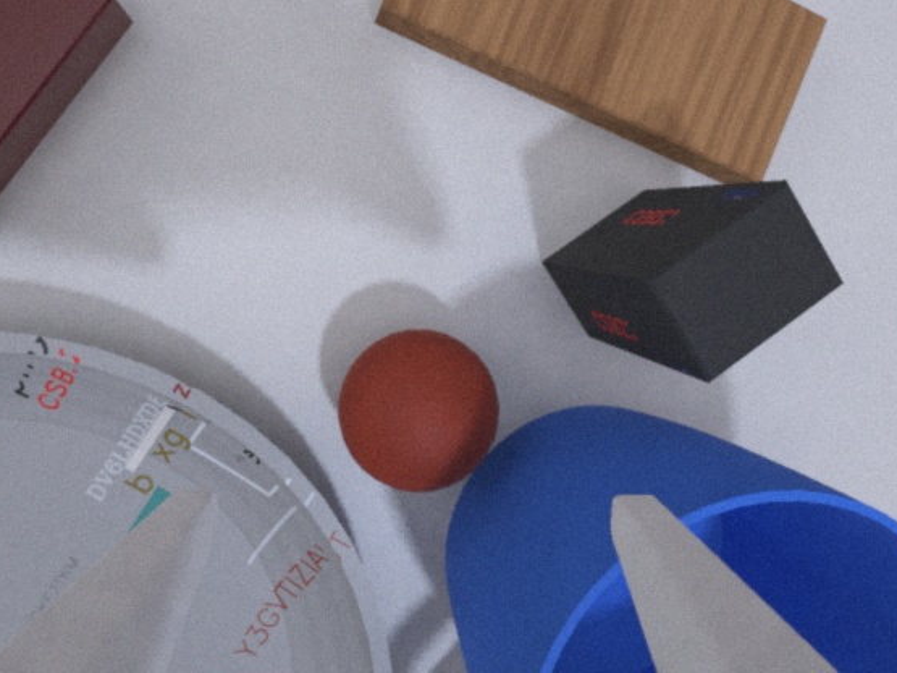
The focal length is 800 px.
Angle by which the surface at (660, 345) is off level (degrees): 90
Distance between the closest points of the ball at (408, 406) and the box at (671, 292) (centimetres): 3.1
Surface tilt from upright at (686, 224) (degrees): 0
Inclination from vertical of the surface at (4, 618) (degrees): 90
